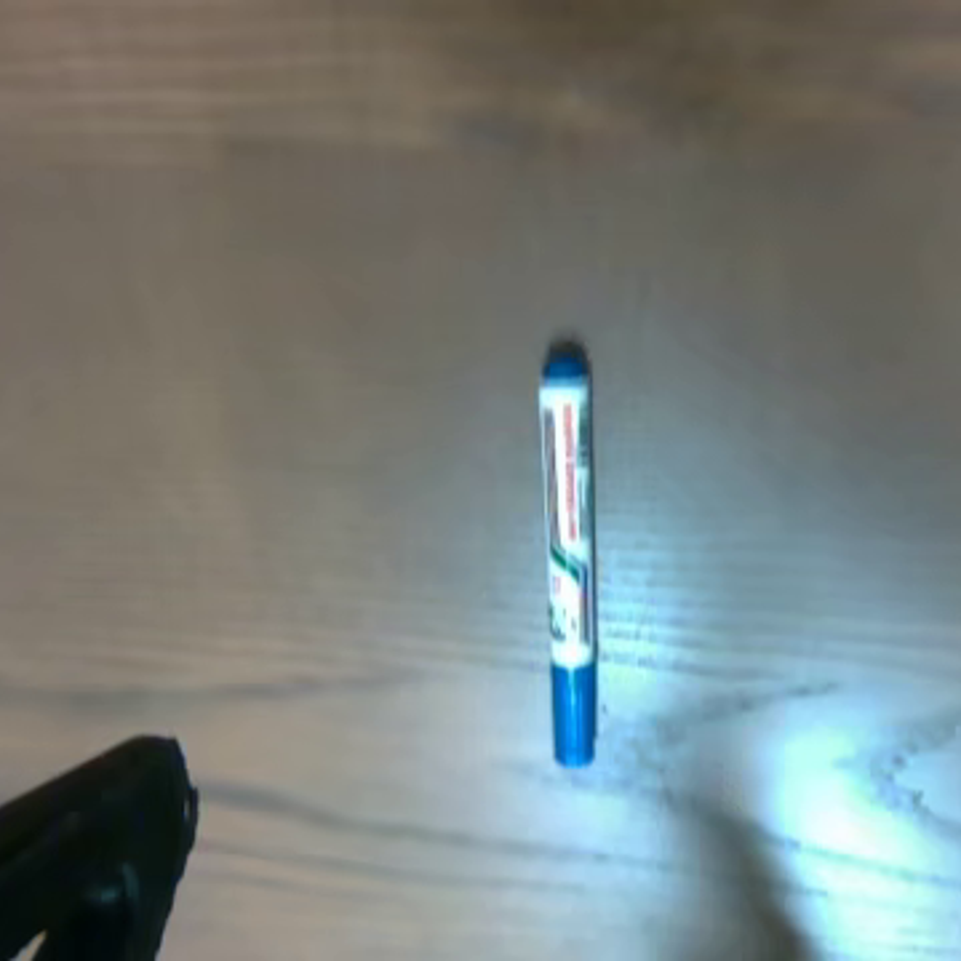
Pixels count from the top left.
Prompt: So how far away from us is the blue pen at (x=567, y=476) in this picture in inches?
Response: 10.9 inches.

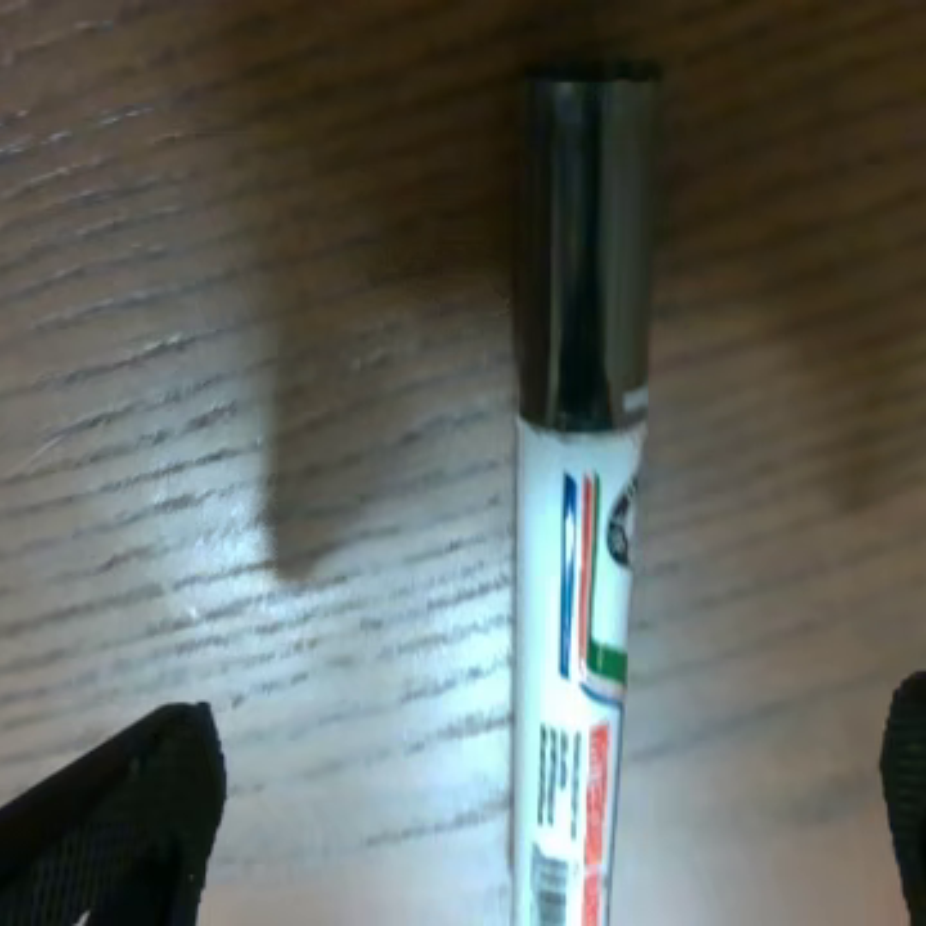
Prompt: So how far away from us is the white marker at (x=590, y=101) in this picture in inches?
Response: 3.2 inches.

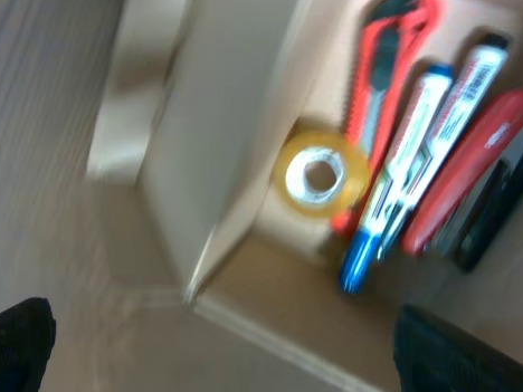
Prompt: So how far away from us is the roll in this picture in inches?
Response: 9.0 inches.

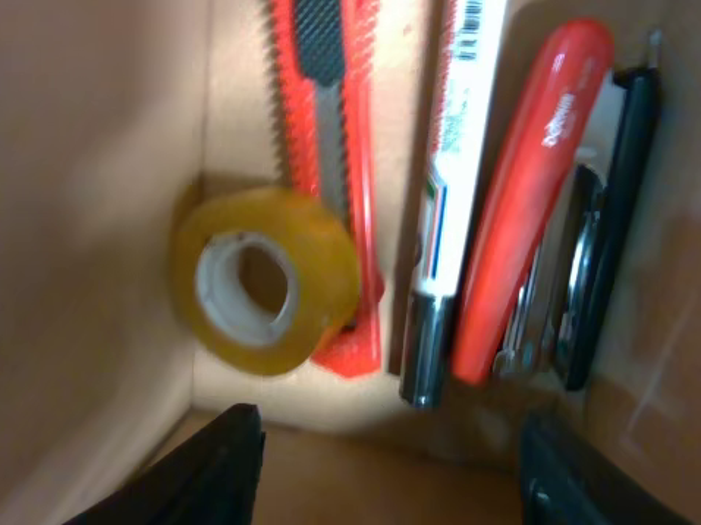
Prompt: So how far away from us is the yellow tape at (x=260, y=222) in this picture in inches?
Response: 5.3 inches.

